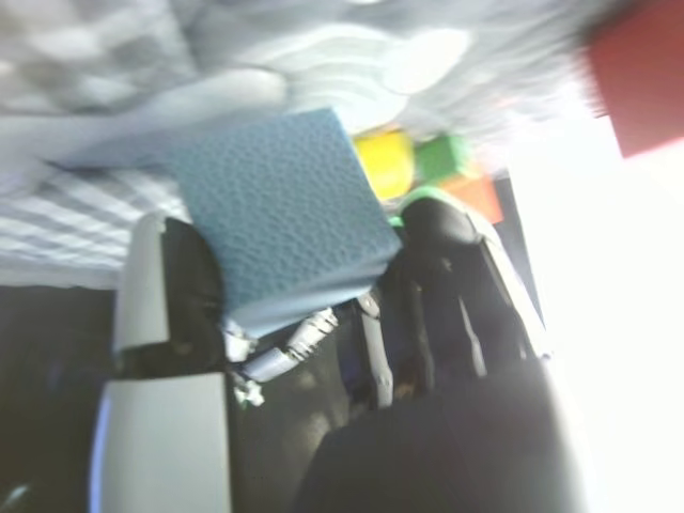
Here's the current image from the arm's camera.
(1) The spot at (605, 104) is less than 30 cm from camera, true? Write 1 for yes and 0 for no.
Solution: 1
